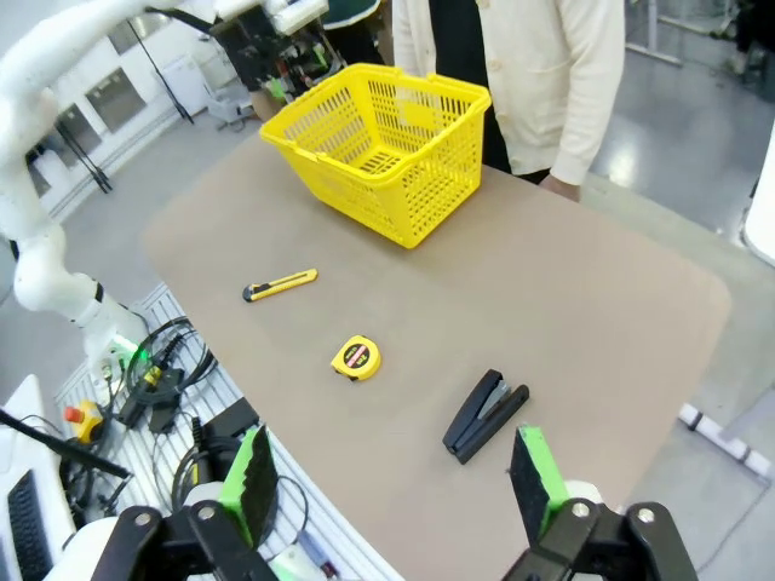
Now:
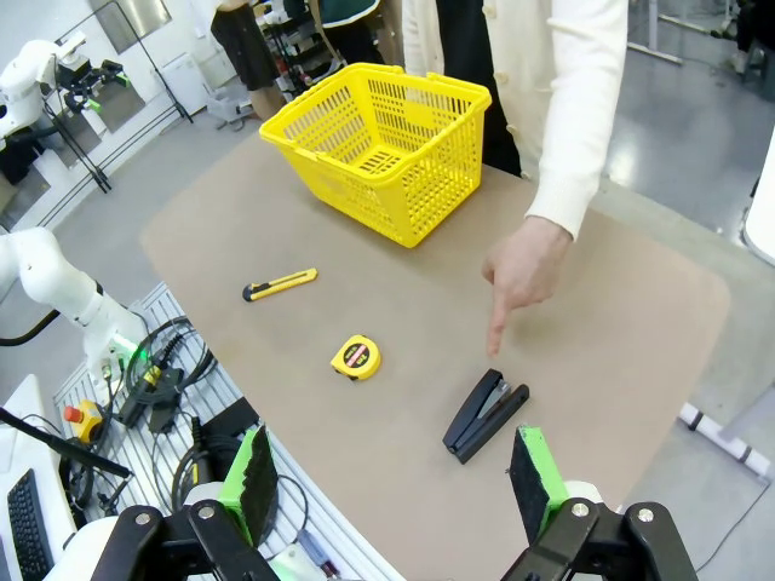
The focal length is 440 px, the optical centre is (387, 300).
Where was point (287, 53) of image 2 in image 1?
[288, 54]
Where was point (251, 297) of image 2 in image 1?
[251, 297]
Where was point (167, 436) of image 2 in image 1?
[168, 436]
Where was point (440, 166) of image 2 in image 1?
[440, 167]
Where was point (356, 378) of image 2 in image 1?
[356, 378]
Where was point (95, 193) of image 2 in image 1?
[95, 193]
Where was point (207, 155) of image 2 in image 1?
[207, 156]
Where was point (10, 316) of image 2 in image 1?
[11, 315]
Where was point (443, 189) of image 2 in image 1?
[443, 190]
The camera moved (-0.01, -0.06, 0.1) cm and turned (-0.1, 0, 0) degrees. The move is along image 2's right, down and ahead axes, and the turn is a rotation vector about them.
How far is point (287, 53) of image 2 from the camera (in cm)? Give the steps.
Same point in image 1: (288, 54)
Lens distortion: too large to triangulate
Depth ≈ 274.4 cm
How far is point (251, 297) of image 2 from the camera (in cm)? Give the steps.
Same point in image 1: (251, 297)
Lens distortion: small
With the camera's turn undone = (251, 297) rotated by (0.1, 0, 0) degrees = (251, 296)
Disparity in y = 296 − 297 = -1 px, too small to triangulate
Depth ≈ 75.2 cm
